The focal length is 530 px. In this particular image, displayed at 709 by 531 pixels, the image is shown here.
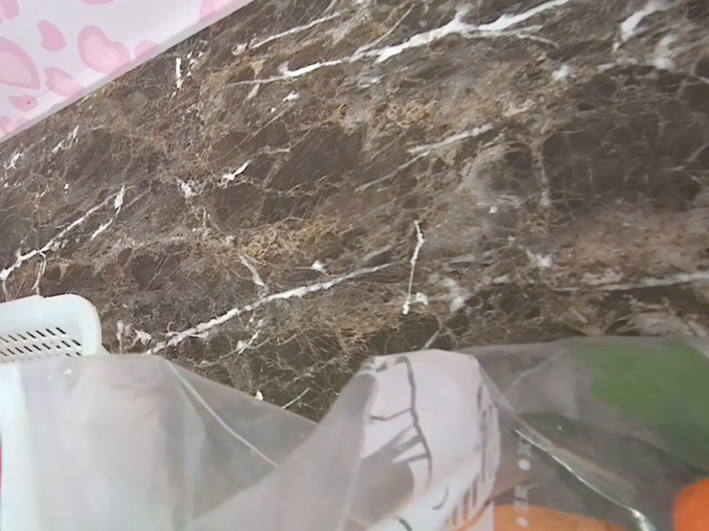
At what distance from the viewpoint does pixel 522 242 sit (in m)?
0.315

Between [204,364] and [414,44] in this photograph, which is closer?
[204,364]

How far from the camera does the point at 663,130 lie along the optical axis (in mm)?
313

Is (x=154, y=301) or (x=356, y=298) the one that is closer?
(x=356, y=298)

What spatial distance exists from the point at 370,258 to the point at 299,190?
0.079 metres

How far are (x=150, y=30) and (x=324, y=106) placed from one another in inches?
10.49

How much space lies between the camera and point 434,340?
0.308 m

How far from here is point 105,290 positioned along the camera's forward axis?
428mm

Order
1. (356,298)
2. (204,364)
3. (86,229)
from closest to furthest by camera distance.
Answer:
(356,298)
(204,364)
(86,229)

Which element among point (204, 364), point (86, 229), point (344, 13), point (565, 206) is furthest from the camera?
point (86, 229)

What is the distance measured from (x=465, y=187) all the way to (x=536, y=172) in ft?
0.115

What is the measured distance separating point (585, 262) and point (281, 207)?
0.613 ft

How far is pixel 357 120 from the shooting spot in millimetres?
391

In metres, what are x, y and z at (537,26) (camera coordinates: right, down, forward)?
(0.098, -0.129, 0.366)

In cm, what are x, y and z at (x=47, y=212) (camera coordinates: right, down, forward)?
(-32.9, -5.8, 51.2)

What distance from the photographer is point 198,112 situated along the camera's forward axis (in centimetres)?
46.7

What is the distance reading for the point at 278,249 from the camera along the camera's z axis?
0.372 m

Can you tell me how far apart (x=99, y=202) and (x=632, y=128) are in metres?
0.409

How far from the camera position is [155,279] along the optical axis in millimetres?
409

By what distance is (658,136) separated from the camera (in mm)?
313

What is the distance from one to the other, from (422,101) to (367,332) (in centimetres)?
14.9

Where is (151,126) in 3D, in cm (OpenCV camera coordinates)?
(-19.6, -12.7, 48.9)

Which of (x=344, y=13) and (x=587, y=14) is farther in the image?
(x=344, y=13)
